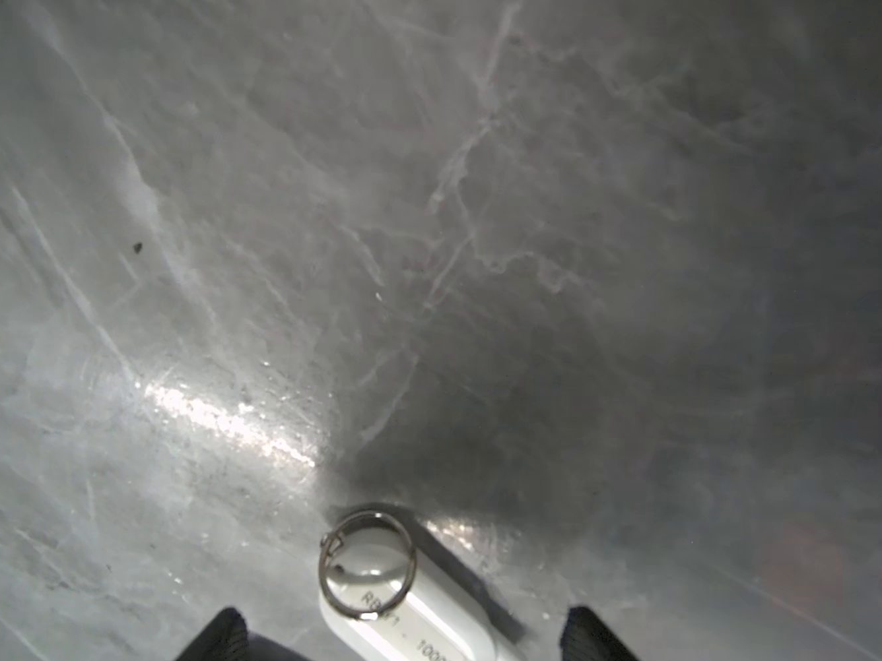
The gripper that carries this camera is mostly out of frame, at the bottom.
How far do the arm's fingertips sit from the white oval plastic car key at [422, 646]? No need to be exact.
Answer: 3 cm
